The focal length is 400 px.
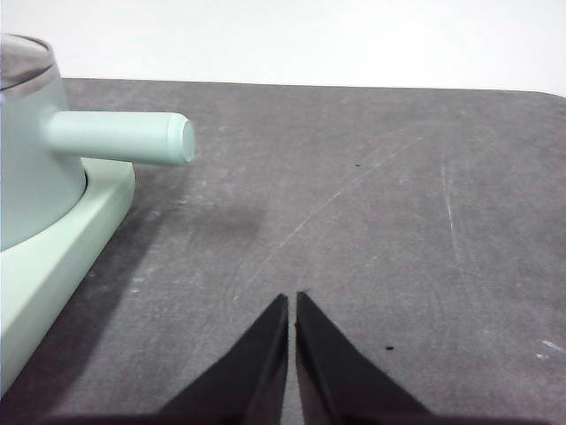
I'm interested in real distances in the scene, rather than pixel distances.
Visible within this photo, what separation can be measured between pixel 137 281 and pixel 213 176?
159 mm

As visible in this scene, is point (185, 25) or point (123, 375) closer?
point (123, 375)

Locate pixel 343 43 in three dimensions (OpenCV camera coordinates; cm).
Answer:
(8.6, -27.1, 64.7)

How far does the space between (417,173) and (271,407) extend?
38.3 centimetres

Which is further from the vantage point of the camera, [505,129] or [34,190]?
[505,129]

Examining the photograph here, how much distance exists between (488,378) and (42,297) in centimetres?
25.2

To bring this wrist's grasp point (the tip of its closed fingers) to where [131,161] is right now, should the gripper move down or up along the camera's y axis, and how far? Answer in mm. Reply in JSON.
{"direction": "up", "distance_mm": 60}

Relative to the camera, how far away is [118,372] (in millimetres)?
230

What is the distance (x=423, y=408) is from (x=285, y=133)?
1.538 feet

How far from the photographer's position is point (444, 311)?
27.4cm

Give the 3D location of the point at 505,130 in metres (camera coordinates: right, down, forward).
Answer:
(0.289, -0.109, 0.539)

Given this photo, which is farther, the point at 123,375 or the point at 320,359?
the point at 123,375

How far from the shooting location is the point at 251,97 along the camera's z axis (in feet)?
2.047

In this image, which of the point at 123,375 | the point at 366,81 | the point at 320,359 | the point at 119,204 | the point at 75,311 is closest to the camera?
the point at 320,359

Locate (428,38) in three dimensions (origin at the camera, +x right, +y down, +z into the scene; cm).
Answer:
(22.0, -27.5, 63.8)

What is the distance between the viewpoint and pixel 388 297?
28.3 cm

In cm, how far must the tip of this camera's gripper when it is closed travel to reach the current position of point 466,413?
15.3

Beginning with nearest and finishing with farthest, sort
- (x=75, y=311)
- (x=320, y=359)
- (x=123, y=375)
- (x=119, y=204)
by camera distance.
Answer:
(x=320, y=359) → (x=123, y=375) → (x=75, y=311) → (x=119, y=204)

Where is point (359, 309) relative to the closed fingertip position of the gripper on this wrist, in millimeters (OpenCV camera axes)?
(46, 38, 150)

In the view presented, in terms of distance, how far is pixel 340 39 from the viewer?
645 mm

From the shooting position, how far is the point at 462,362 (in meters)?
0.241

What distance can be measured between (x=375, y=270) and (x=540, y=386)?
0.123 meters

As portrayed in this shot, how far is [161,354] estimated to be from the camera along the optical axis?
9.45 inches

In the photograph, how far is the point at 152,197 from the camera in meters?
0.383

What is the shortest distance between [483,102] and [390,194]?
1.143 ft

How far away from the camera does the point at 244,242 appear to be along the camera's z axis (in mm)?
331

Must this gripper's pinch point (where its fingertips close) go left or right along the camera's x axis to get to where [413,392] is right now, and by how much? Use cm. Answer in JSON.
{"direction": "right", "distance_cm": 6.8}
